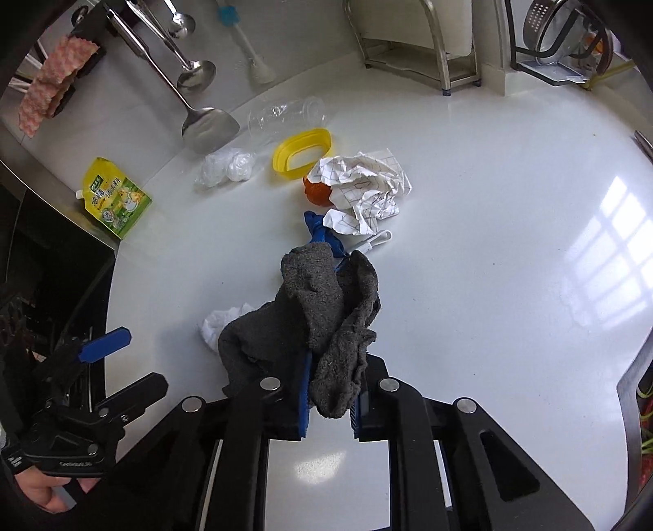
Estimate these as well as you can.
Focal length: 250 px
Guess how far the point at (x=215, y=143) is from the lens.
38cm.
Work out how far the point at (x=486, y=335) is from the camera's viewpoint.
14cm.
I need the actual distance from the point at (x=226, y=142) to the point at (x=282, y=125), not the on-screen one.
17cm.
what is distance of the point at (x=518, y=426) to the camera
10cm.
Who is nearer to the camera, the point at (x=226, y=142) or the point at (x=282, y=125)?
The point at (x=282, y=125).
